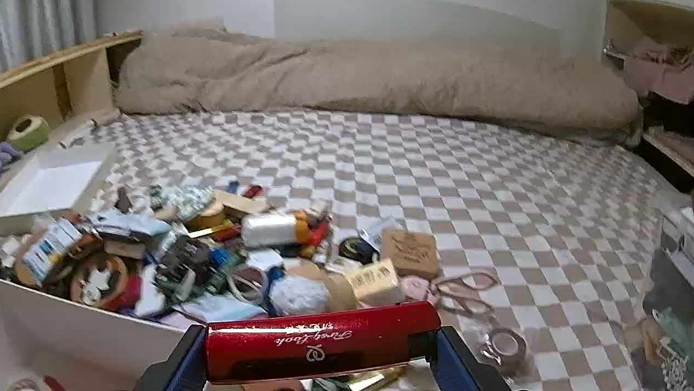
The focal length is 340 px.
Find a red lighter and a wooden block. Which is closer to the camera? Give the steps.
Red lighter: pixel (334, 343), depth ≈ 10.6 cm
Wooden block: pixel (413, 251), depth ≈ 43.5 cm
Depths: 10.6 < 43.5
Closer to the camera: red lighter
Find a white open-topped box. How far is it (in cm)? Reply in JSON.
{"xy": [59, 182], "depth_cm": 65.5}
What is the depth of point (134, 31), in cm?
104.3
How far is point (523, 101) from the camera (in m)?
0.841
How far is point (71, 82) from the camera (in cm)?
97.8
